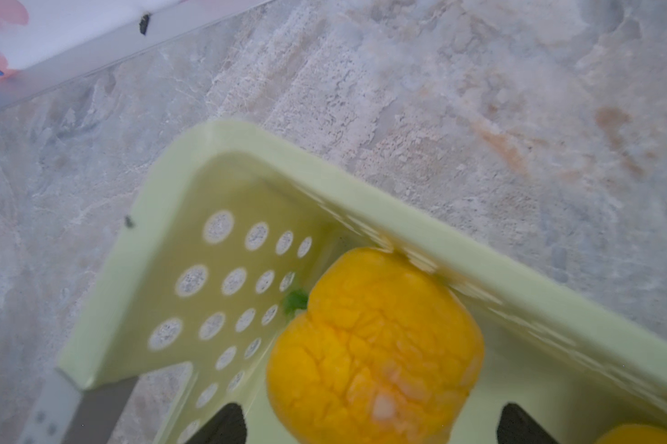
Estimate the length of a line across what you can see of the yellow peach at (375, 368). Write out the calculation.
Physical size: about 5.3 cm
Edges: (300, 315), (454, 423)
Size in the image = sqrt((454 - 300)^2 + (423 - 315)^2) = 188 px
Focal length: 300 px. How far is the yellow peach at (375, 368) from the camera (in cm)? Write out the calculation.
Depth = focal length * physical size / size in the image = 300 * 5.3 / 188 = 8.5 cm
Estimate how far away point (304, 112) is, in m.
0.160
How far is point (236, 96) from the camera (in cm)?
17.0
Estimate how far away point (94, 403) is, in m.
0.076
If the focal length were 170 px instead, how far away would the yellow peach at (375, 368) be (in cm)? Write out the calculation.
Depth = focal length * physical size / size in the image = 170 * 5.3 / 188 = 4.8 cm
